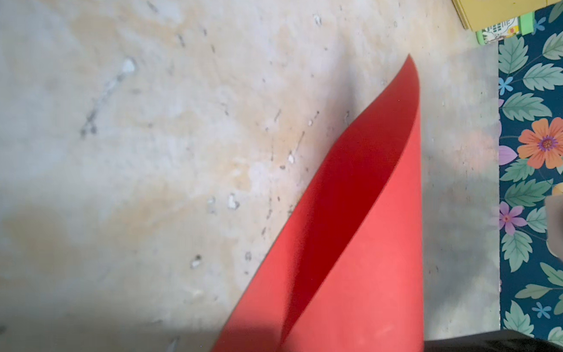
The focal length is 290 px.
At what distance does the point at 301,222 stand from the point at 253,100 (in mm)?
41

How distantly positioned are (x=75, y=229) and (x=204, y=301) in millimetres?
34

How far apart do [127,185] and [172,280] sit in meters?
0.024

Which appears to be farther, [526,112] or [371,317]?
[526,112]

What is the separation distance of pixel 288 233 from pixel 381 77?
10.6 cm

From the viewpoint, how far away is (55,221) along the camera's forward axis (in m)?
0.058

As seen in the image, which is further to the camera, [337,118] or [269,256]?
[337,118]

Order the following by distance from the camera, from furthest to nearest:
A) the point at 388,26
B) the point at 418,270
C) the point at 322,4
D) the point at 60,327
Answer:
1. the point at 388,26
2. the point at 322,4
3. the point at 418,270
4. the point at 60,327

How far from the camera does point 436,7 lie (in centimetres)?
23.5

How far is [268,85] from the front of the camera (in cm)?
9.9

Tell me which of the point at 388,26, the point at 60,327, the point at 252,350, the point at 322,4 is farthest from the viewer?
the point at 388,26

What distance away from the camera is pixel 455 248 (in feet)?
0.816

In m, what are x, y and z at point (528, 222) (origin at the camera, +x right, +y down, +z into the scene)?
(0.482, 0.085, 0.518)

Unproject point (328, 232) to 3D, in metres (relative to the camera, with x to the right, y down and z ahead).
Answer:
(0.016, 0.018, 0.096)

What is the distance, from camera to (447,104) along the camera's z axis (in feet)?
0.814

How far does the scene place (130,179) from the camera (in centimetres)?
6.8

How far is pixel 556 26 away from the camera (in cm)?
49.9

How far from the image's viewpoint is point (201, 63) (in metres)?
0.083

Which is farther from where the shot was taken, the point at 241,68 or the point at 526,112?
the point at 526,112

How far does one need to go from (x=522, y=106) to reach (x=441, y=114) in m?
0.453

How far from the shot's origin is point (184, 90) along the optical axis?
0.079m

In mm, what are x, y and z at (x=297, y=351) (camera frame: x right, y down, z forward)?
(5, 52, 85)

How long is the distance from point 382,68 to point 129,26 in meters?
0.128
